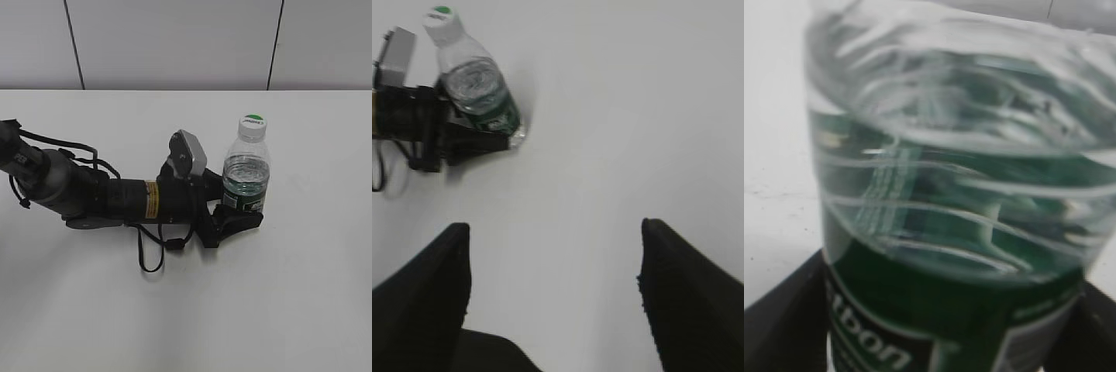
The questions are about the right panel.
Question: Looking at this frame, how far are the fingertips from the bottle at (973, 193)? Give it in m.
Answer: Looks like 0.088 metres.

